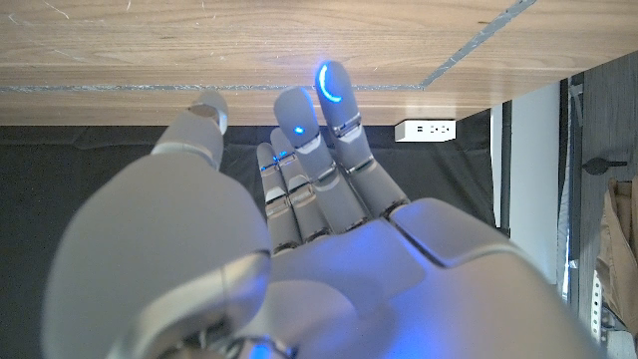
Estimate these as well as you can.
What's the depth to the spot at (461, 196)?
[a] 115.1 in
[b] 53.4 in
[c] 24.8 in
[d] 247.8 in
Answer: [c] 24.8 in
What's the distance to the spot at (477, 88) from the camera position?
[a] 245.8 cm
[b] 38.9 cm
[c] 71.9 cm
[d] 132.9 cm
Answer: [b] 38.9 cm
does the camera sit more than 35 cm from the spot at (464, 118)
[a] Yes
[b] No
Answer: [a] Yes
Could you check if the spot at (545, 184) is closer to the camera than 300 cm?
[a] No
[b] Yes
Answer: [b] Yes
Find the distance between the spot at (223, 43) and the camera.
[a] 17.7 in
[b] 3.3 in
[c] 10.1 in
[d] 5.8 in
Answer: [c] 10.1 in
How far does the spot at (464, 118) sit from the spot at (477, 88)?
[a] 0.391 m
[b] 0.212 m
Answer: [b] 0.212 m
